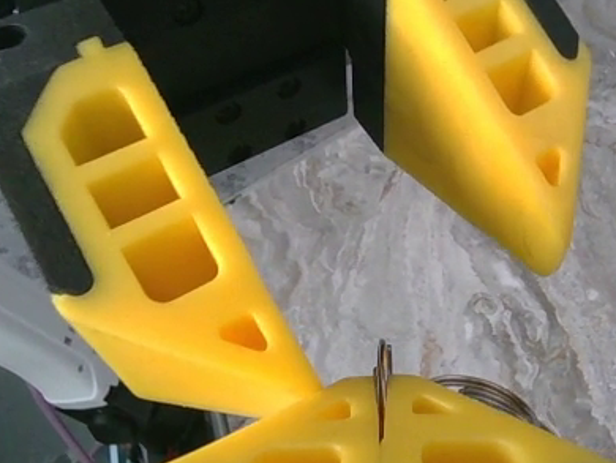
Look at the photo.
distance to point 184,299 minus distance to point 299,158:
-71.8 cm.
